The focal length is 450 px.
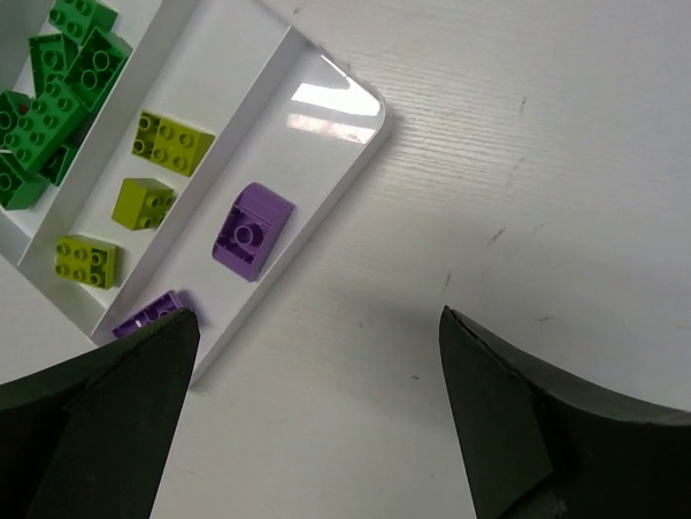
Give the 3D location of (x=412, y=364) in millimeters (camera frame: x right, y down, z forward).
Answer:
(46, 72, 308)

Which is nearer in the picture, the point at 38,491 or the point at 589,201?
the point at 38,491

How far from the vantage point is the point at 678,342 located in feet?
0.872

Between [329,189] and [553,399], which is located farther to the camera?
[329,189]

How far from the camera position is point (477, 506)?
11.1 cm

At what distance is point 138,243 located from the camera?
1.133 ft

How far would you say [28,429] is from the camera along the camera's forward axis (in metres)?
0.067

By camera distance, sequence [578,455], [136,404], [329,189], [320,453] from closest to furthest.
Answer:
[578,455], [136,404], [329,189], [320,453]

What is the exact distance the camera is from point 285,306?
1.065 feet

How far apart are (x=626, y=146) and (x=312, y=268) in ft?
0.672

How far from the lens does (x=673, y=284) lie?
0.862 feet

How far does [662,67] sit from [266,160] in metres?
0.239

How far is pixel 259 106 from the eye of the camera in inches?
11.78

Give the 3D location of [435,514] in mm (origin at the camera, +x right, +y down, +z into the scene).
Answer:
(65, 184, 319)

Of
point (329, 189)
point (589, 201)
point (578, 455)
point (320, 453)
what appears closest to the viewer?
point (578, 455)

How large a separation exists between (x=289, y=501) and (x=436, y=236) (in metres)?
0.236

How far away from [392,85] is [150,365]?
234 millimetres

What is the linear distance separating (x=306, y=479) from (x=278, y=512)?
0.042 meters

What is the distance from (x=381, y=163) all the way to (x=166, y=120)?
5.81 inches

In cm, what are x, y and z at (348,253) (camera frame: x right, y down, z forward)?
(0.2, -0.4, 30.8)

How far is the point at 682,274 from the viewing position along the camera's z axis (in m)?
0.261

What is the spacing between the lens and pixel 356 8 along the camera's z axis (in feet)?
0.929
